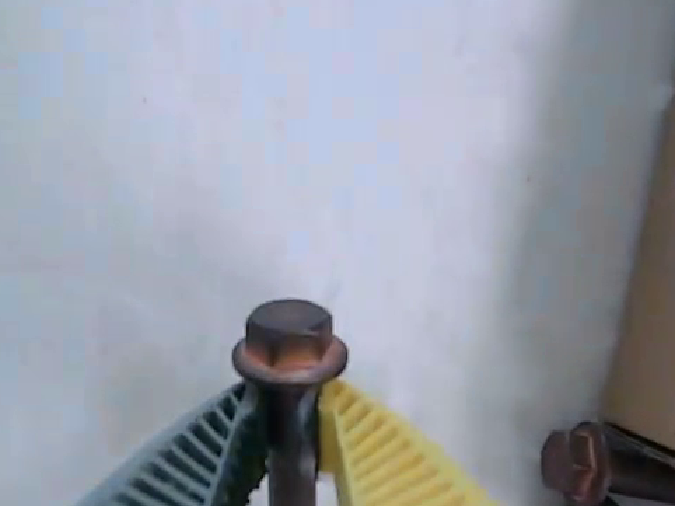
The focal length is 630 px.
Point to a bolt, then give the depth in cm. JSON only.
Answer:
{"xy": [289, 346], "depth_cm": 11.5}

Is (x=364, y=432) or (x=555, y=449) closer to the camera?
(x=364, y=432)

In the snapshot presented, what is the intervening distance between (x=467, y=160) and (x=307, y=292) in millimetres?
57

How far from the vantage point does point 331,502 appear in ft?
0.53

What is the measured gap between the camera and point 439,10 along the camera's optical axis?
0.604 feet

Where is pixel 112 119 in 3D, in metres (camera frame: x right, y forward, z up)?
(-0.062, 0.175, 0.037)

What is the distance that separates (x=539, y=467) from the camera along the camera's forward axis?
166mm

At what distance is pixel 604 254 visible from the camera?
0.17 meters

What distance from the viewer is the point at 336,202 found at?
0.570 feet

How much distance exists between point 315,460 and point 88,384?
0.07m

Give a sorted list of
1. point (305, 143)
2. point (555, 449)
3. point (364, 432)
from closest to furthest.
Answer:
1. point (364, 432)
2. point (555, 449)
3. point (305, 143)

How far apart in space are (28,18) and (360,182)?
0.343 ft

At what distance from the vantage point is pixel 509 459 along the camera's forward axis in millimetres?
166

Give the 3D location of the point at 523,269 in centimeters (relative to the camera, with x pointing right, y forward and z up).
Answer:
(5.0, 17.3, -0.5)

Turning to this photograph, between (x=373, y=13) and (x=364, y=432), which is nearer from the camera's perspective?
(x=364, y=432)

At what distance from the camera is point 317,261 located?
171mm

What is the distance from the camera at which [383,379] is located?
167mm

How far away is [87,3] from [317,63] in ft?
0.22
